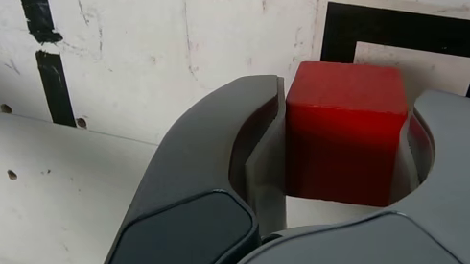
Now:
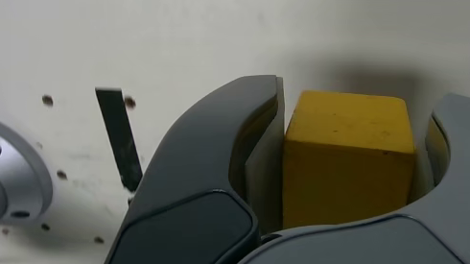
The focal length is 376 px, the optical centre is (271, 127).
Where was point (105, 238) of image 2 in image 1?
[12, 108]
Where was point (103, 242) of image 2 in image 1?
[11, 112]
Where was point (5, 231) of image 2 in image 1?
out of view
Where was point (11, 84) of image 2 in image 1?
out of view
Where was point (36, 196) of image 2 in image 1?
out of view
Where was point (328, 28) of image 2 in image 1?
out of view
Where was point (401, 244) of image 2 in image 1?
on the gripper
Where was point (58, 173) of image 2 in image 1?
out of view
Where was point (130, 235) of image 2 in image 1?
on the gripper
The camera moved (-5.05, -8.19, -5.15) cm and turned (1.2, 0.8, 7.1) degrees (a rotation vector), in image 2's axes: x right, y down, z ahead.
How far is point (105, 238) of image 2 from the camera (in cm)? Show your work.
In image 1: (12, 108)
Lens distortion: small
With the camera's turn undone = (12, 108) rotated by (-1.2, -0.8, -7.1) degrees = (4, 149)
Disparity in x = 4 − 105 = -101 px
Pixels from centre = 4 − 271 = -267 px
Depth = (focal length × move right − pixels from centre × move ahead) / disparity = (376 × (-5.05) − (-267) × (-5.15)) / (-101) = (-1898.8 − 1375.05) / (-101) = -3273.85 / (-101) = 32.4 cm
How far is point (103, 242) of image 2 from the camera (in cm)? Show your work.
In image 1: (11, 112)
Lens distortion: small
With the camera's turn undone = (11, 112) rotated by (-1.2, -0.8, -7.1) degrees = (4, 153)
Disparity in x = 4 − 103 = -99 px
Pixels from centre = 4 − 271 = -267 px
Depth = (focal length × move right − pixels from centre × move ahead) / disparity = (376 × (-5.05) − (-267) × (-5.15)) / (-99) = (-1898.8 − 1375.05) / (-99) = -3273.85 / (-99) = 33.1 cm
